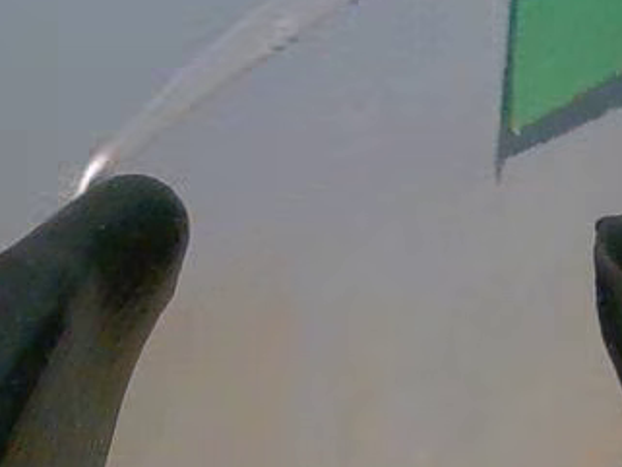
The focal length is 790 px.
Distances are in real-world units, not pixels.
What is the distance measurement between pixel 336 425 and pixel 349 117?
0.504ft

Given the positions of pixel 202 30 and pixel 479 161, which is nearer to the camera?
pixel 202 30

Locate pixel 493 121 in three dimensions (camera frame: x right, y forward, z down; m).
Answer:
(0.074, 0.317, -0.046)

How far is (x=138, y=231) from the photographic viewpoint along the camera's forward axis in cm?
9.2

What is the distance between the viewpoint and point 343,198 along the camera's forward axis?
281mm

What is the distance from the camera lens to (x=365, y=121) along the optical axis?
26.8 cm

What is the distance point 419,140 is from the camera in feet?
0.959

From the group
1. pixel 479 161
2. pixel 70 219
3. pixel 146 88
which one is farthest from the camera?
pixel 479 161

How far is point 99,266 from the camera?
82 millimetres

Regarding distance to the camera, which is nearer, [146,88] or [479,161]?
[146,88]

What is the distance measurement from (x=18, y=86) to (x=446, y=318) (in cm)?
24.4

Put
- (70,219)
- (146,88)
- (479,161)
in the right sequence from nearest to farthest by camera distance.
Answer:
(70,219), (146,88), (479,161)

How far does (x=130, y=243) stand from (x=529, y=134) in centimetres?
28.1

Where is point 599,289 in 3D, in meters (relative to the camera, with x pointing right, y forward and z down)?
(0.038, 0.104, 0.007)

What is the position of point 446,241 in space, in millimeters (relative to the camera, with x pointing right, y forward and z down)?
(58, 340, 3)

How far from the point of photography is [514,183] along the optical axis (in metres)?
0.354

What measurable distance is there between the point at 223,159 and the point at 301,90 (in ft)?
0.108

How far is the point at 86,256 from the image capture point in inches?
3.16

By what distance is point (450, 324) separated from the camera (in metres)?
0.380

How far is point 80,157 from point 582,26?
0.725 ft

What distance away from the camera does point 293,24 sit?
0.744 feet

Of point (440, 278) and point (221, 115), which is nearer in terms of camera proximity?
point (221, 115)

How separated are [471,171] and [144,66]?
16.6 cm
